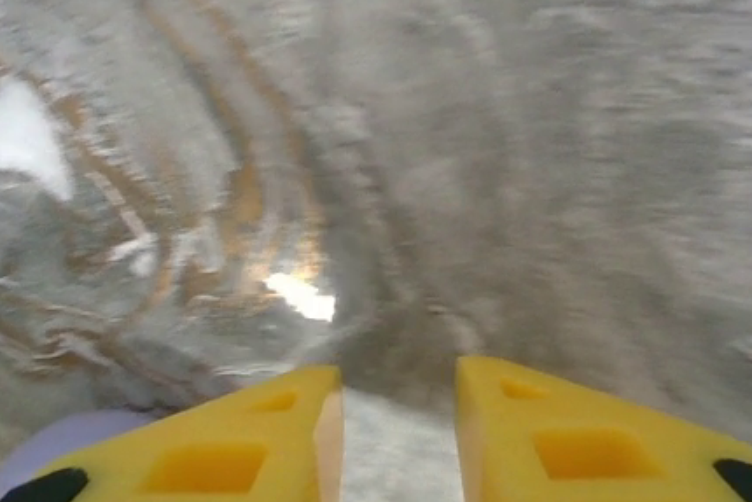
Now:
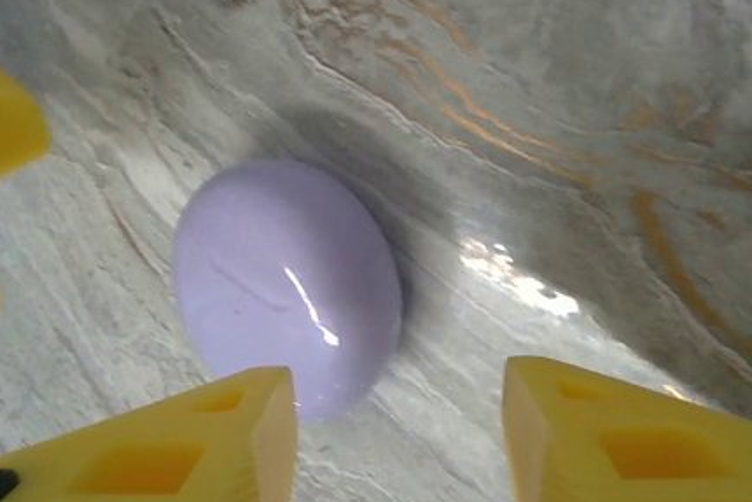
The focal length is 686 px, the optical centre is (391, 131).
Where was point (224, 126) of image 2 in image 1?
hidden
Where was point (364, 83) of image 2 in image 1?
hidden
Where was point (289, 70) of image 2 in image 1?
hidden
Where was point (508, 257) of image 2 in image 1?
out of view
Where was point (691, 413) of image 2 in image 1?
on the gripper
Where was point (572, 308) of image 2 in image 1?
out of view
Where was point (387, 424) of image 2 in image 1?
out of view
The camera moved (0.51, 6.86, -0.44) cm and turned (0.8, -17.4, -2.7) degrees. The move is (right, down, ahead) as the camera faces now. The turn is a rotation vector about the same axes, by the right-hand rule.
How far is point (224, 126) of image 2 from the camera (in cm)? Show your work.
In image 1: hidden, so can't triangulate
Estimated depth ≈ 14.6 cm
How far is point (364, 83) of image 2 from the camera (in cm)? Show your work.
In image 1: hidden, so can't triangulate
Estimated depth ≈ 12.2 cm
